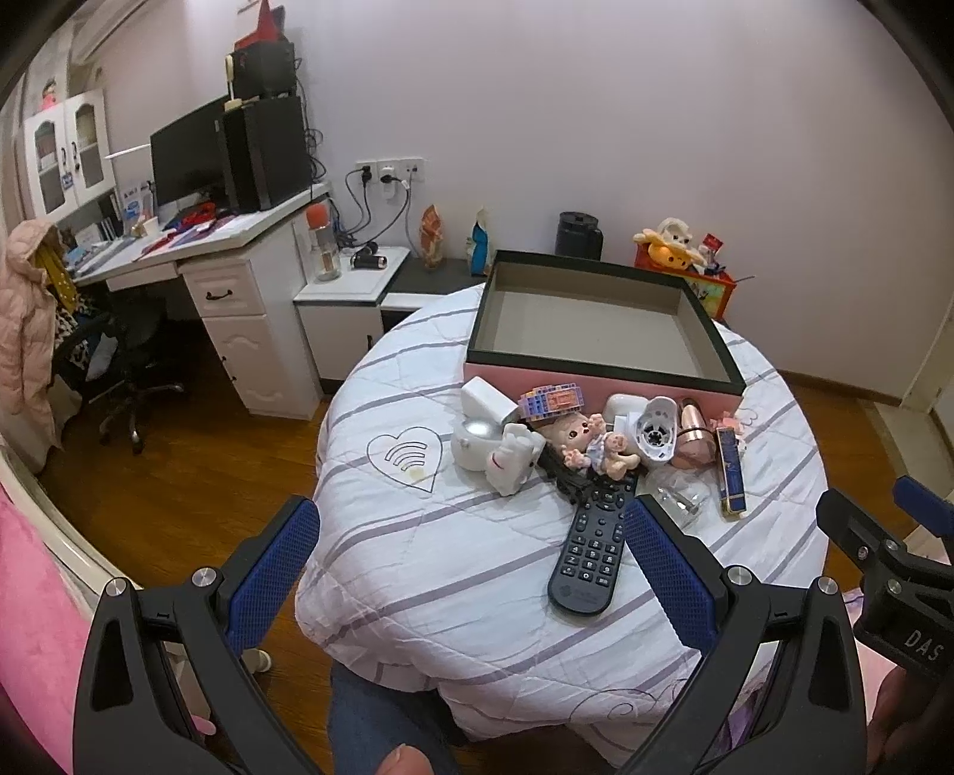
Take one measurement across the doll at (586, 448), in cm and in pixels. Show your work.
Actual span ≈ 4.3 cm
Opposite edges: (565, 465), (609, 432)
Apparent span = √((609 − 565)² + (465 − 432)²) = 55 px
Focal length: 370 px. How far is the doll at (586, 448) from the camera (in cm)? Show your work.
Depth = focal length × actual span / apparent span = 370 × 4.3 / 55 = 28.9 cm
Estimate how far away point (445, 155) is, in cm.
105.8
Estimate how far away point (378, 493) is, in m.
0.280
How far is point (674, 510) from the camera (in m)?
0.255
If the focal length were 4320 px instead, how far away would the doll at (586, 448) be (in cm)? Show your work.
Depth = focal length × actual span / apparent span = 4320 × 4.3 / 55 = 337.7 cm
